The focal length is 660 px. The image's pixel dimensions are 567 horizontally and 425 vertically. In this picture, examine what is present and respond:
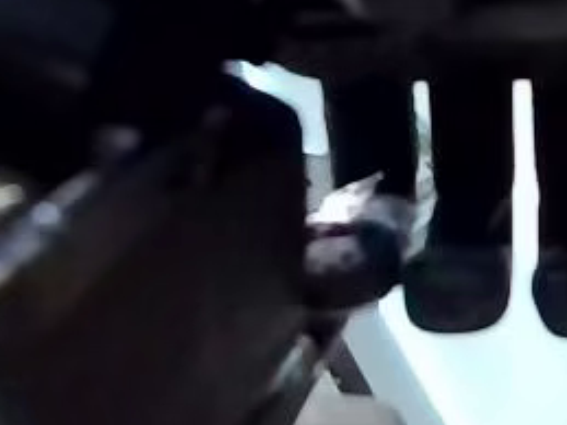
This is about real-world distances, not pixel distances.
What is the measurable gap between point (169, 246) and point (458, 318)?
53mm

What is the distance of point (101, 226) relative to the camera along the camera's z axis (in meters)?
0.06

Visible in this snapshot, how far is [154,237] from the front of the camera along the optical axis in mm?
58

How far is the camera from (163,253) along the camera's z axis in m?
0.06

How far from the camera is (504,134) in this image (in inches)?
3.67

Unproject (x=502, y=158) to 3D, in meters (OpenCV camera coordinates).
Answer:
(0.032, -0.008, 0.095)

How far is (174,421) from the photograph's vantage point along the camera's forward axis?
68 millimetres

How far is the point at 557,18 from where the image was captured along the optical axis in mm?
56

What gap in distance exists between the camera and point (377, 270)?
9.0 cm

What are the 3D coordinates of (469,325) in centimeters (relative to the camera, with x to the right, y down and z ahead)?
(2.8, 1.8, 9.7)

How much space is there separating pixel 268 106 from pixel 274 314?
0.02m

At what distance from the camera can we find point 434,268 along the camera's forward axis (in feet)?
0.31

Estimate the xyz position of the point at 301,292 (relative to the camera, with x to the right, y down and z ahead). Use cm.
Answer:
(0.2, 1.0, 7.9)

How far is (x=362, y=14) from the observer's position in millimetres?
62

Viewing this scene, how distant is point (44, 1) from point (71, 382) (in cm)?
2.9

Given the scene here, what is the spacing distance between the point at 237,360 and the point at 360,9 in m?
0.04
